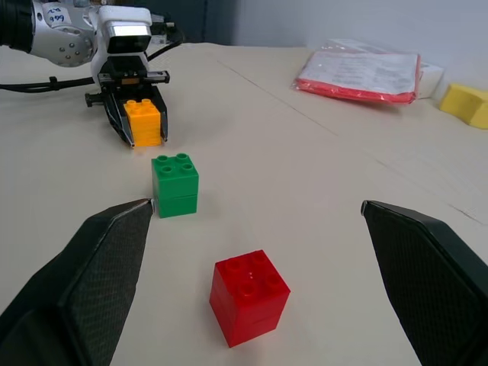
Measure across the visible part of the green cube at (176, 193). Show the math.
Actual size ≈ 4.9 cm
Opposite edges: (173, 155), (178, 215)
Apparent size = √((178 - 173)² + (215 - 155)²) = 60 px
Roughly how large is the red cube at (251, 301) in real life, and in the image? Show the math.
Actual size ≈ 4.9 cm
Opposite edges: (233, 258), (265, 333)
Apparent size = √((265 - 233)² + (333 - 258)²) = 82 px
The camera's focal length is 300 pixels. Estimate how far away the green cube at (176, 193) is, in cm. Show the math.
Depth = focal length · actual size / apparent size = 300 · 4.9 / 60 = 24.5 cm
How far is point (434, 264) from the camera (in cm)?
6.6
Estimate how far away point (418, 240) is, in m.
0.071
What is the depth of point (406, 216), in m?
0.079
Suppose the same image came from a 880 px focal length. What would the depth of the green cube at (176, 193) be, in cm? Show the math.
Depth = focal length · actual size / apparent size = 880 · 4.9 / 60 = 71.9 cm
